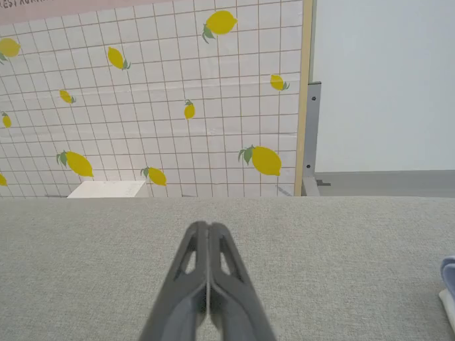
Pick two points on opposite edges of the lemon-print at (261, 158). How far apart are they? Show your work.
Real span: about 12.0 cm
Opposite edges: (244, 148), (280, 169)
Span in the image = sqrt((280 - 244)^2 + (169 - 148)^2) = 42 px
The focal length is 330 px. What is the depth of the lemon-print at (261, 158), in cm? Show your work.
Distance = focal length * real span / span in the image = 330 * 12.0 / 42 = 94.3 cm
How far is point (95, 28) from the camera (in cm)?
84.1
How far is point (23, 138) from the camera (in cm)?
106.3
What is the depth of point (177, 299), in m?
0.077
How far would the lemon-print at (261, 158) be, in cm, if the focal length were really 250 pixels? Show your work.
Distance = focal length * real span / span in the image = 250 * 12.0 / 42 = 71.4 cm
